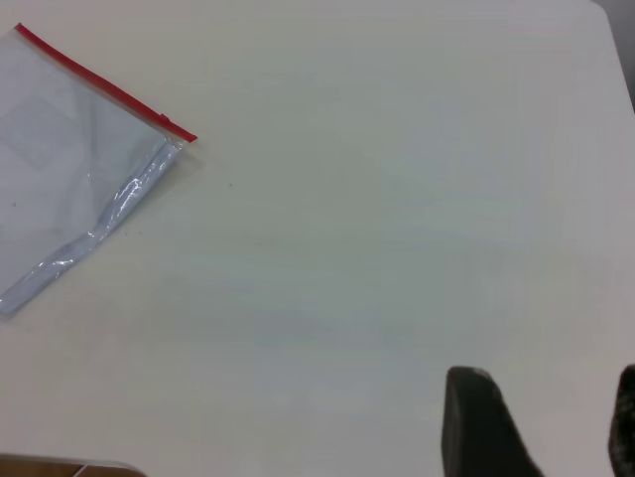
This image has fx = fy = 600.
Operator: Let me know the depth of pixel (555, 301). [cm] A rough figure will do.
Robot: 51 centimetres.
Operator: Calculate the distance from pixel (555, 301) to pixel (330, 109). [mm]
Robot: The distance is about 289 millimetres.
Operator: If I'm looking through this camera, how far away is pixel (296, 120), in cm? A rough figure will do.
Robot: Pixel (296, 120) sits about 62 centimetres away.
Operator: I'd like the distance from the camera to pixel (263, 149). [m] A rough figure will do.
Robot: I'd estimate 0.60 metres.
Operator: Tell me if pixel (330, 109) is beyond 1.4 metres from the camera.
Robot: No.
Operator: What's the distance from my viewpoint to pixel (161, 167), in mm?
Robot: Approximately 592 millimetres.
